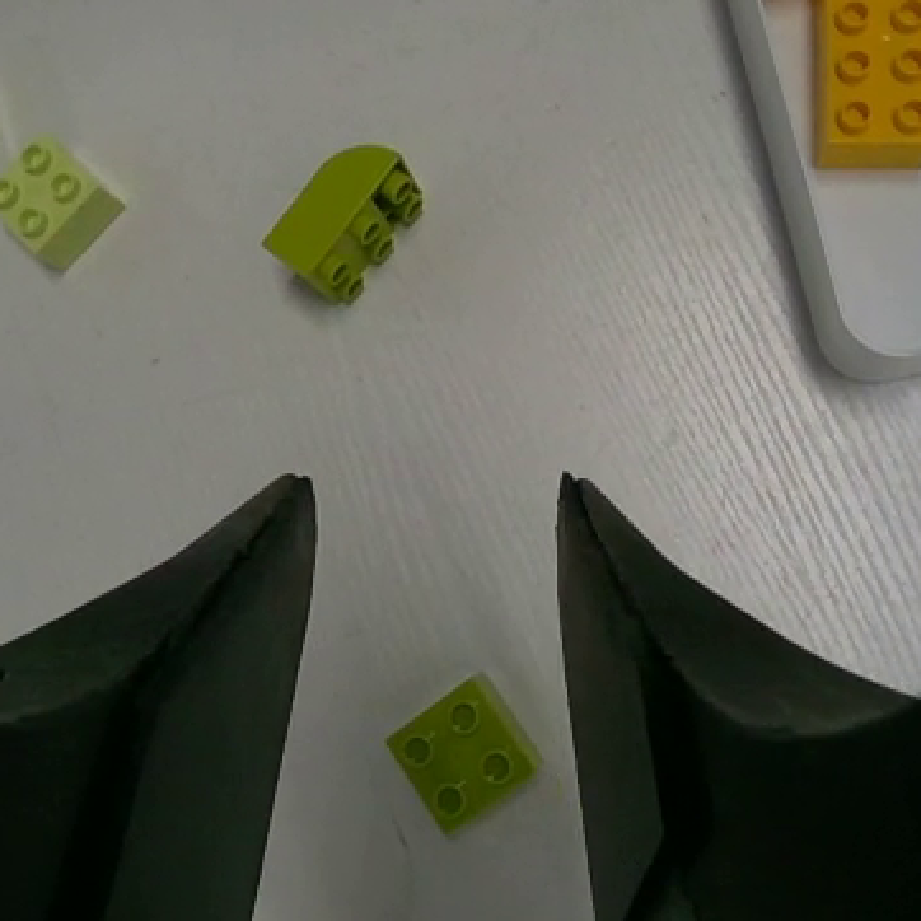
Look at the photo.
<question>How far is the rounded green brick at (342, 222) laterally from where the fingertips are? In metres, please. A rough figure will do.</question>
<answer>Left 0.04 metres</answer>
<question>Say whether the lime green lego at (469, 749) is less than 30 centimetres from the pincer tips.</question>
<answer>Yes</answer>
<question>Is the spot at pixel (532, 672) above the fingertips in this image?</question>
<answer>No</answer>
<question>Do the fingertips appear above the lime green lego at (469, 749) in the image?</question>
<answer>Yes</answer>
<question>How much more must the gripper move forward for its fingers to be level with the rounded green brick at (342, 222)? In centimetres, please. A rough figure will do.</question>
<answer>15 centimetres</answer>
